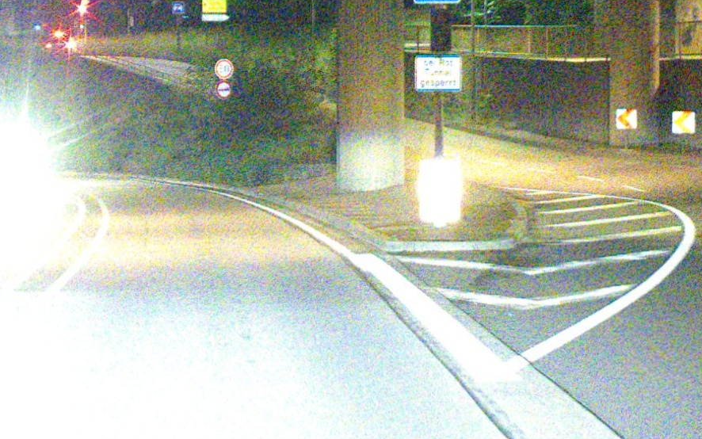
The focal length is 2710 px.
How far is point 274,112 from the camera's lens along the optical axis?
7396 cm

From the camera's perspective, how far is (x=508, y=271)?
26762 millimetres

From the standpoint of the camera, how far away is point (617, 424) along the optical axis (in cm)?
1343

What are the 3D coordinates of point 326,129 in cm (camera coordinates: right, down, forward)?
(-63, -231, 7026)

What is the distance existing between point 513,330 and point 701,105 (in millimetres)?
46125

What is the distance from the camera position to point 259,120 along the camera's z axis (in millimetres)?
74838

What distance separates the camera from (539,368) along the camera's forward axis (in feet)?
53.6

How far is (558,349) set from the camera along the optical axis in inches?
695

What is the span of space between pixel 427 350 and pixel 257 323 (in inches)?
108

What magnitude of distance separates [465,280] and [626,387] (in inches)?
381

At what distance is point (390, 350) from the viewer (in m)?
17.8

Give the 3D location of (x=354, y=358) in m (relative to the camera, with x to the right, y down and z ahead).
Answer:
(0.02, 0.87, 17.22)

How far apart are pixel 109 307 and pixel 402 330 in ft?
12.9

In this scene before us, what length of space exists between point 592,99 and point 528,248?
4730 cm

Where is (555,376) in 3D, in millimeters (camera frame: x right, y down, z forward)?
(1195, 908, 15871)

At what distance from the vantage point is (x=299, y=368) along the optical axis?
1666 centimetres

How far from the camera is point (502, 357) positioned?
17121 millimetres

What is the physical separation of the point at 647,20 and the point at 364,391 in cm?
5772
